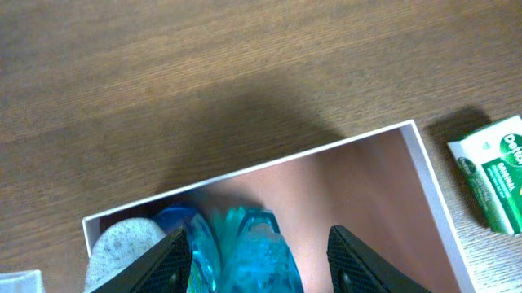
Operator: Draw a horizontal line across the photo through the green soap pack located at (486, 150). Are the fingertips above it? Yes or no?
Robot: No.
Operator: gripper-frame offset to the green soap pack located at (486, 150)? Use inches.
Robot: 7.4in right, 1.0in down and 4.9in forward.
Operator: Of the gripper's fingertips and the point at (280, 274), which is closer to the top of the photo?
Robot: The gripper's fingertips.
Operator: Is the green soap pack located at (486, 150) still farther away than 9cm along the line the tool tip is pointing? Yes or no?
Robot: Yes.
